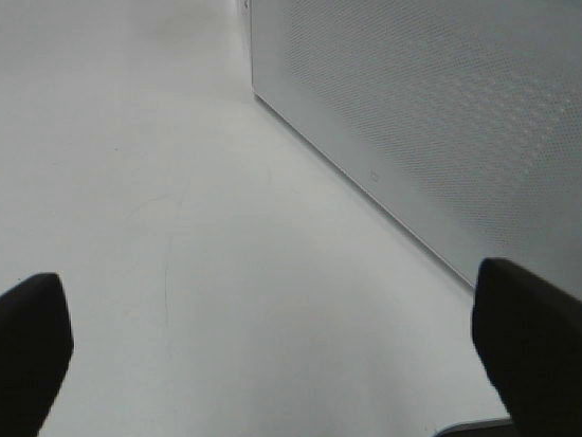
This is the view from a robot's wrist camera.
closer to camera (the spot at 230,269 vs the spot at 436,106): the spot at 436,106
closer to camera (the spot at 223,34 vs the spot at 515,339): the spot at 515,339
closer to camera (the spot at 561,251 vs the spot at 313,278): the spot at 561,251
dist the spot at 230,269 to the spot at 561,251: 22.4 cm
the spot at 83,11 camera depth: 64.1 cm
the spot at 515,339 distance from the spot at 223,34: 57.5 cm
measured distance the spot at 83,11 to the spot at 436,106: 50.3 cm
